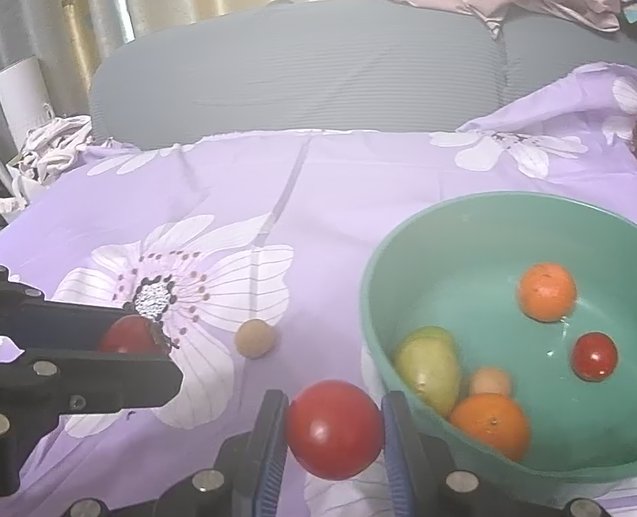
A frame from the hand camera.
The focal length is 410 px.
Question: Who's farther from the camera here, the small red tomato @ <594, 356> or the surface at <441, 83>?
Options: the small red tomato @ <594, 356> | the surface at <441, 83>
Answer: the surface at <441, 83>

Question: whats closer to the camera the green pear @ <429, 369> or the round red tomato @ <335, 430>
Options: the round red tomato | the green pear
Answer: the round red tomato

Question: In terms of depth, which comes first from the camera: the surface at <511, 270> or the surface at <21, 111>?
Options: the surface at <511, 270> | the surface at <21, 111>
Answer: the surface at <511, 270>

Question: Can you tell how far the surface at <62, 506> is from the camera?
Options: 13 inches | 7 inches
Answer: 7 inches

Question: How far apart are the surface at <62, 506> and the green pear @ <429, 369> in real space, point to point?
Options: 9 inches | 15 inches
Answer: 9 inches

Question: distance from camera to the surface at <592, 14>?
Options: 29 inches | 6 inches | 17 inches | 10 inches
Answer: 17 inches

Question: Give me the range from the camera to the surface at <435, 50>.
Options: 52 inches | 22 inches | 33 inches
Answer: 22 inches

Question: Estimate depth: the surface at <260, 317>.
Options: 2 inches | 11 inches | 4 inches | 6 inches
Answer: 11 inches

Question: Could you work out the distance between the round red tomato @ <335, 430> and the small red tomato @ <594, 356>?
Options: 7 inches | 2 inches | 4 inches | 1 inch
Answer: 7 inches

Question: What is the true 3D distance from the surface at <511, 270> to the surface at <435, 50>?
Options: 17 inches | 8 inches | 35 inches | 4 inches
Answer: 17 inches

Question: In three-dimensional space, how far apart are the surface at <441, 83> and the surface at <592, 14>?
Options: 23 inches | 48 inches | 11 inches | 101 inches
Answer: 11 inches

